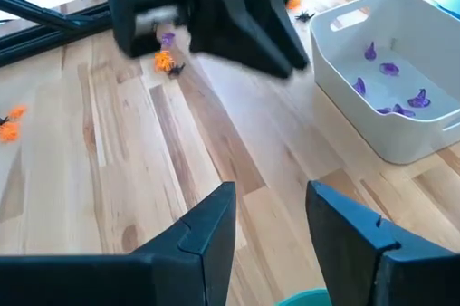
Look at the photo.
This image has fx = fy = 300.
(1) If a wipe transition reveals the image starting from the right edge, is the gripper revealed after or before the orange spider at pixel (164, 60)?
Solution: before
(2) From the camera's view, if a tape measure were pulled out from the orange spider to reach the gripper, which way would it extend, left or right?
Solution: right
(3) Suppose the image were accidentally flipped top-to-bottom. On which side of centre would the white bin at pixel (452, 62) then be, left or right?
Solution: right
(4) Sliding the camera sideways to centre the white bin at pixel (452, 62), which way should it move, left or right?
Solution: right
